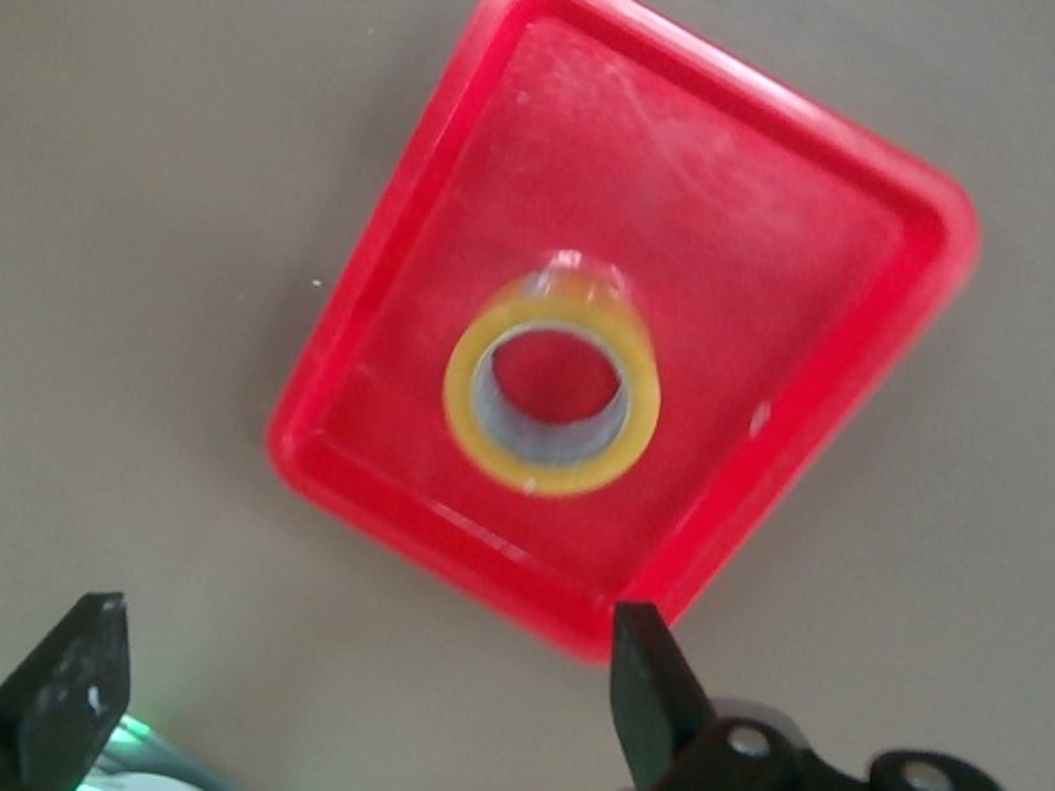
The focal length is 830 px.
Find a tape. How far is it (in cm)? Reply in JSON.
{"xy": [533, 455], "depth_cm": 46.3}
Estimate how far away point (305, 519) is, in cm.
54.5
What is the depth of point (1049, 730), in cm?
47.6
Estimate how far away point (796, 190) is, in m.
0.416
